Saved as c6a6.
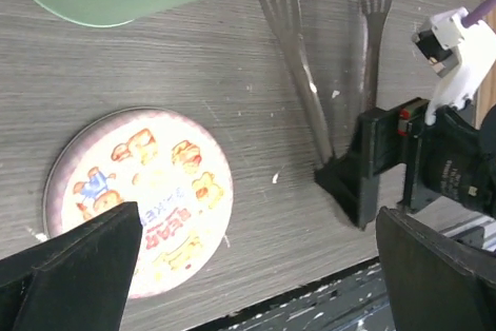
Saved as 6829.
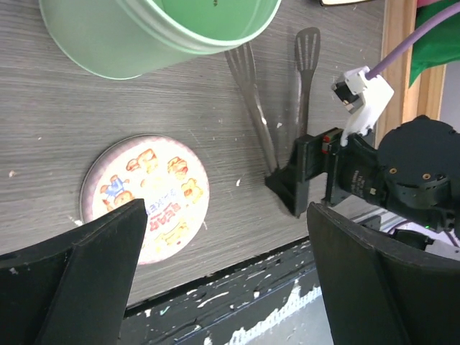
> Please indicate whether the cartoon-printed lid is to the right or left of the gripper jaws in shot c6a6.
left
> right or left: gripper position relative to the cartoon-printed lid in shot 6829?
right
